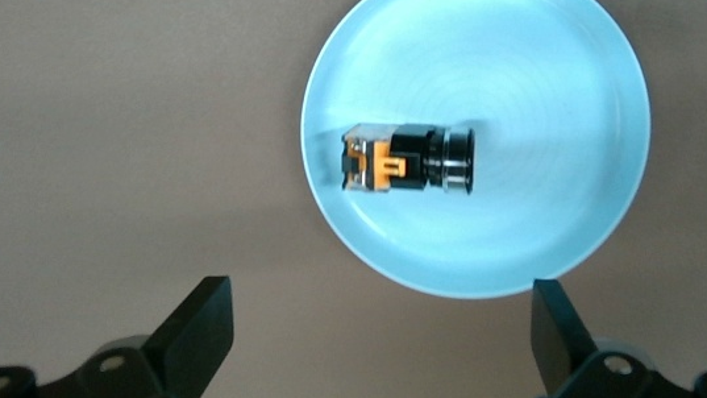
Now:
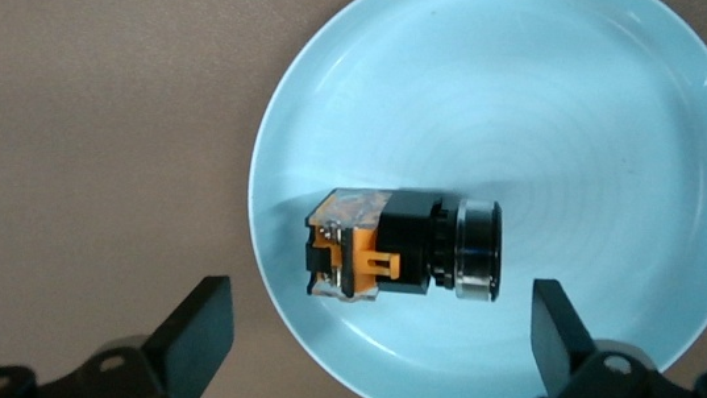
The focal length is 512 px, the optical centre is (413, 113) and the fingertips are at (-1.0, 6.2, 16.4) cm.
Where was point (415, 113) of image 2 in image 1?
[416, 70]
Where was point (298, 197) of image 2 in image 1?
[333, 129]
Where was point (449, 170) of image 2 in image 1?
[440, 111]
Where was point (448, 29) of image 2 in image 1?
[441, 10]
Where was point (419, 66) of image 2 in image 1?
[420, 36]
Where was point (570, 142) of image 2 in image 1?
[527, 93]
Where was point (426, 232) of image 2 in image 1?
[423, 146]
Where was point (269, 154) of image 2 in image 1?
[315, 96]
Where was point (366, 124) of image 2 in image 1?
[382, 77]
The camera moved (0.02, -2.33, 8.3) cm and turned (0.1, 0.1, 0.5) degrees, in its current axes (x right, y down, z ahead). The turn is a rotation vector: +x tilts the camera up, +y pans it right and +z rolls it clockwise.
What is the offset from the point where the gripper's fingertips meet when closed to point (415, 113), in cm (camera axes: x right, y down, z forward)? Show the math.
In image 1: (416, 70)
Lens distortion: small
Without the rotation = (416, 70) rotated by (-0.1, -0.1, -0.5) degrees = (415, 71)
Shift in y = 71 − 113 = -42 px
Pixels from centre = 71 − 113 = -42 px
Depth = (focal length × move down − pixels from centre × move ahead) ÷ shift = (512 × (-2.33) − (-42) × 8.3) ÷ (-42) = (-1192.96 − (-348.6)) ÷ (-42) = -844.36 ÷ (-42) = 20.1 cm
Right of the camera = (x − centre x) × depth ÷ focal length = (415 − 413) × 20.1 ÷ 512 = 0.1 cm
Down from the camera = (y − centre y) × depth ÷ focal length = (113 − 113) × 20.1 ÷ 512 = 0.0 cm
Offset = (right, down, depth) − fingertips = (0.1, 0.0, 20.1) − (-1.0, 6.2, 16.4) = (1.1, -6.2, 3.7) cm
Is that point where the fingertips would close? no
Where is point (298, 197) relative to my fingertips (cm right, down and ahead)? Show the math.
In image 1: (333, 129)
Lens distortion: small
Without the rotation = (333, 129) rotated by (-0.1, -0.1, -0.5) degrees = (332, 131)
Shift in y = 131 − 197 = -66 px
Pixels from centre = 131 − 113 = 18 px
Depth = (focal length × move down − pixels from centre × move ahead) ÷ shift = (512 × (-2.33) − 18 × 8.3) ÷ (-66) = (-1192.96 − 149.4) ÷ (-66) = -1342.36 ÷ (-66) = 20.3 cm
Right of the camera = (x − centre x) × depth ÷ focal length = (298 − 413) × 20.3 ÷ 512 = -4.6 cm
Down from the camera = (y − centre y) × depth ÷ focal length = (197 − 113) × 20.3 ÷ 512 = 3.3 cm
Offset = (right, down, depth) − fingertips = (-4.6, 3.3, 20.3) − (-1.0, 6.2, 16.4) = (-3.6, -2.9, 3.9) cm
Is that point where the fingertips would close? no
